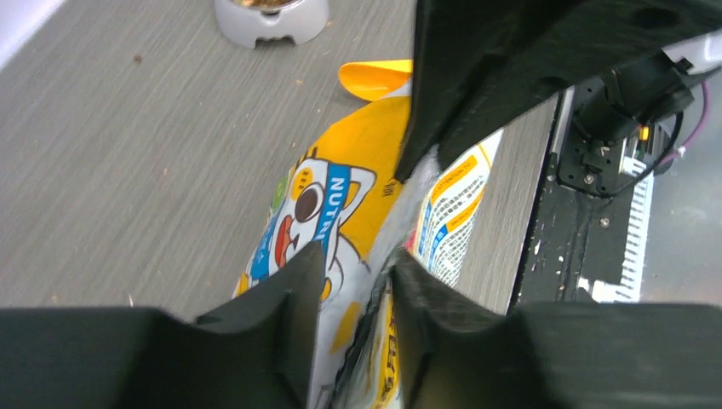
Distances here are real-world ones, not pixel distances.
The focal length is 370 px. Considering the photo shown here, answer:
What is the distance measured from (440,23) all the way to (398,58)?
0.45m

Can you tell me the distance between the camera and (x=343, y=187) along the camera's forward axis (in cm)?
21.1

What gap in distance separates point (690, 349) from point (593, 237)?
46.7cm

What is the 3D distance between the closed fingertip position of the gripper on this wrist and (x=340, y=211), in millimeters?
59

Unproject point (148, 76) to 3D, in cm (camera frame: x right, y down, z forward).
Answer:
(-28.3, -17.2, 48.7)

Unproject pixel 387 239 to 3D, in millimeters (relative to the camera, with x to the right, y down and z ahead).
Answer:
(10, 13, 143)

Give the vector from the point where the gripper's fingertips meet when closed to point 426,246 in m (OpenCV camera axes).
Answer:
(0.045, 0.007, 0.082)

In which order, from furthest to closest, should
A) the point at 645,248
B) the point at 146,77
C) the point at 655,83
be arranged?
1. the point at 146,77
2. the point at 645,248
3. the point at 655,83

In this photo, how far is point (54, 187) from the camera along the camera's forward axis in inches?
16.80

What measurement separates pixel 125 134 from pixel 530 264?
1.681ft

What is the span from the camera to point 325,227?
0.21m

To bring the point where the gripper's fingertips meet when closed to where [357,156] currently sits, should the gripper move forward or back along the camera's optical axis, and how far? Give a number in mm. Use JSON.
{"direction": "forward", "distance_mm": 62}

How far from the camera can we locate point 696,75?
13.39 inches

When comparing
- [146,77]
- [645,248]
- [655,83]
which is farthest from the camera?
[146,77]

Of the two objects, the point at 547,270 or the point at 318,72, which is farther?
the point at 318,72

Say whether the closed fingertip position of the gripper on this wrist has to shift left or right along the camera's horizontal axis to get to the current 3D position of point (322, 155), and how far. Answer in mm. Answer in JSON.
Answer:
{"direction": "left", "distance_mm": 21}

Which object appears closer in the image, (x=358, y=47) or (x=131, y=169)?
(x=131, y=169)

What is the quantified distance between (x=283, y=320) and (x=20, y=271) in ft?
1.57

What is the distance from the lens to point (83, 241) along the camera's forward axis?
40.5 centimetres

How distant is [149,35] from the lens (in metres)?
0.51

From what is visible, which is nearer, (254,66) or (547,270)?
(547,270)

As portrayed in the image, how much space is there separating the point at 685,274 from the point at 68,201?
0.72m

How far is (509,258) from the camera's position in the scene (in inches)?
16.49

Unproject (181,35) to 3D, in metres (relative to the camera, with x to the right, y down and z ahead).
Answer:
(-0.252, -0.239, 0.514)

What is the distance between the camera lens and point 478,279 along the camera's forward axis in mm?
408

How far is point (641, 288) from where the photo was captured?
0.41m

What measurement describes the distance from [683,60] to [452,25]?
0.38m
